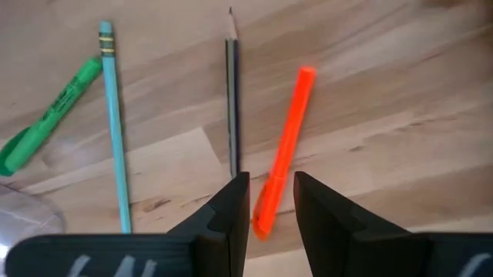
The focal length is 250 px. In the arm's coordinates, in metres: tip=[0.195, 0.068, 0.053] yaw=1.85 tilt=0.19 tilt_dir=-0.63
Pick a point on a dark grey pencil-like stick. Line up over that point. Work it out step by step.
Dark grey pencil-like stick: pixel (232, 39)
Where the gripper would land: (282, 120)
Offset right in the picture ≈ -0.032 m
Offset up in the picture ≈ 0.051 m
Picture right, in the arm's axes = (cos(yaw), sin(yaw)) = (cos(1.85), sin(1.85)) = (-0.276, 0.961)
Picture up, in the arm's axes = (-sin(yaw), cos(yaw)) = (-0.961, -0.276)
Move = offset right × picture right + offset up × picture up = -0.032 × (-0.276, 0.961) + 0.051 × (-0.961, -0.276) = (-0.040, -0.045) m
Goal = tip + move = (0.195, 0.068) + (-0.040, -0.045) = (0.155, 0.023) m
Length of the move = √((-0.040)² + (-0.045)²) = 0.060 m
Lined up to begin with (within 0.02 m)? 0.060 ≥ 0.02, so no
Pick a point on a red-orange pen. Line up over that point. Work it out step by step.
Red-orange pen: pixel (269, 197)
Where the gripper would land: (282, 120)
Offset right in the picture ≈ -0.005 m
Offset up in the picture ≈ -0.061 m
Picture right, in the arm's axes = (cos(yaw), sin(yaw)) = (cos(1.85), sin(1.85)) = (-0.276, 0.961)
Picture up, in the arm's axes = (-sin(yaw), cos(yaw)) = (-0.961, -0.276)
Move = offset right × picture right + offset up × picture up = -0.005 × (-0.276, 0.961) + (-0.061) × (-0.961, -0.276) = (0.060, 0.012) m
Goal = tip + move = (0.195, 0.068) + (0.060, 0.012) = (0.255, 0.080) m
Length of the move = √(0.060² + 0.012²) = 0.061 m
Lined up to begin with (within 0.02 m)? 0.061 ≥ 0.02, so no
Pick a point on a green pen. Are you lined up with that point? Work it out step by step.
Green pen: pixel (21, 146)
Where the gripper would land: (282, 120)
Offset right in the picture ≈ -0.203 m
Offset up in the picture ≈ -0.028 m
Picture right, in the arm's axes = (cos(yaw), sin(yaw)) = (cos(1.85), sin(1.85)) = (-0.276, 0.961)
Picture up, in the arm's axes = (-sin(yaw), cos(yaw)) = (-0.961, -0.276)
Move = offset right × picture right + offset up × picture up = -0.203 × (-0.276, 0.961) + (-0.028) × (-0.961, -0.276) = (0.083, -0.187) m
Goal = tip + move = (0.195, 0.068) + (0.083, -0.187) = (0.278, -0.119) m
Length of the move = √(0.083² + (-0.187)²) = 0.205 m
Lined up (within 0.02 m)? 0.205 ≥ 0.02, so no
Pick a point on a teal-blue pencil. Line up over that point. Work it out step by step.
Teal-blue pencil: pixel (106, 38)
Where the gripper would land: (282, 120)
Offset right in the picture ≈ -0.111 m
Offset up in the picture ≈ 0.051 m
Picture right, in the arm's axes = (cos(yaw), sin(yaw)) = (cos(1.85), sin(1.85)) = (-0.276, 0.961)
Picture up, in the arm's axes = (-sin(yaw), cos(yaw)) = (-0.961, -0.276)
Move = offset right × picture right + offset up × picture up = -0.111 × (-0.276, 0.961) + 0.051 × (-0.961, -0.276) = (-0.018, -0.121) m
Goal = tip + move = (0.195, 0.068) + (-0.018, -0.121) = (0.177, -0.053) m
Length of the move = √((-0.018)² + (-0.121)²) = 0.122 m
Lined up to begin with (within 0.02 m)? 0.122 ≥ 0.02, so no
